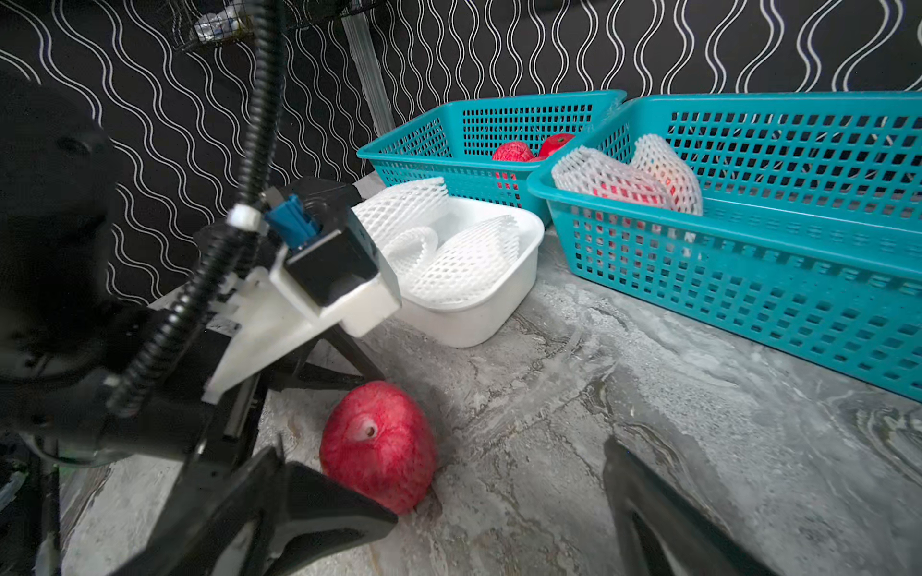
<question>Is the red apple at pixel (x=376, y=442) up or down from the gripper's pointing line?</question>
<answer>down</answer>
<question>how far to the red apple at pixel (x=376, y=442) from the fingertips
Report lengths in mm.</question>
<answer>115mm</answer>
